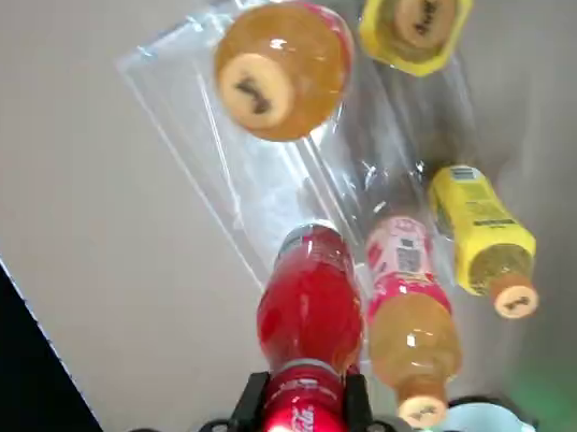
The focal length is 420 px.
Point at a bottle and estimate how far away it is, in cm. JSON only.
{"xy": [309, 307], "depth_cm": 18.4}
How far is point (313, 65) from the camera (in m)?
0.20
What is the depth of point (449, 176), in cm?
44.0
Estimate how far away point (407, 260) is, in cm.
34.8
